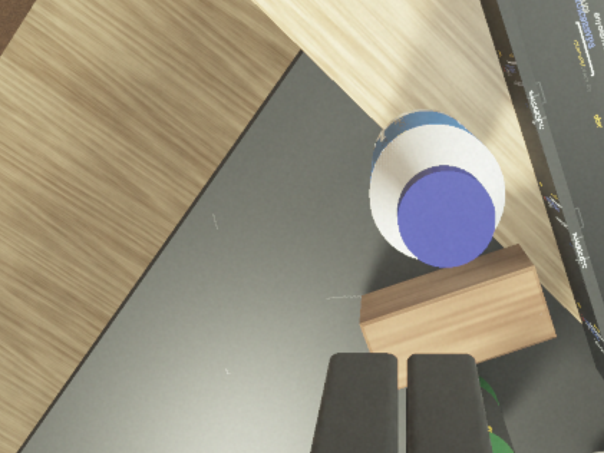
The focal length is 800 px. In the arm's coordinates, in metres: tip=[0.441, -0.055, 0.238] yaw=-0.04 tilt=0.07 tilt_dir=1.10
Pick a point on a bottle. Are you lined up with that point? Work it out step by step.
Bottle: pixel (438, 191)
Where the gripper would land: (389, 189)
Offset right in the picture ≈ 0.015 m
Offset up in the picture ≈ 0.004 m
Picture right, in the arm's axes = (cos(yaw), sin(yaw)) = (cos(-0.04), sin(-0.04)) = (0.999, -0.040)
Picture up, in the arm's axes = (-sin(yaw), cos(yaw)) = (0.040, 0.999)
Move = offset right × picture right + offset up × picture up = 0.015 × (0.999, -0.040) + 0.004 × (0.040, 0.999) = (0.015, 0.003) m
Goal = tip + move = (0.441, -0.055) + (0.015, 0.003) = (0.456, -0.052) m
Length of the move = √(0.015² + 0.003²) = 0.015 m
Lined up (within 0.02 m)? 0.015 < 0.02, so yes
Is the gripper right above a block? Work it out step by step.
Block: pixel (459, 310)
Where the gripper would land: (389, 189)
Offset right in the picture ≈ 0.032 m
Offset up in the picture ≈ -0.065 m
Picture right, in the arm's axes = (cos(yaw), sin(yaw)) = (cos(-0.04), sin(-0.04)) = (0.999, -0.040)
Picture up, in the arm's axes = (-sin(yaw), cos(yaw)) = (0.040, 0.999)
Move = offset right × picture right + offset up × picture up = 0.032 × (0.999, -0.040) + (-0.065) × (0.040, 0.999) = (0.029, -0.066) m
Goal = tip + move = (0.441, -0.055) + (0.029, -0.066) = (0.470, -0.121) m
Length of the move = √(0.029² + (-0.066)²) = 0.072 m
Lined up (within 0.02 m)? 0.072 ≥ 0.02, so no
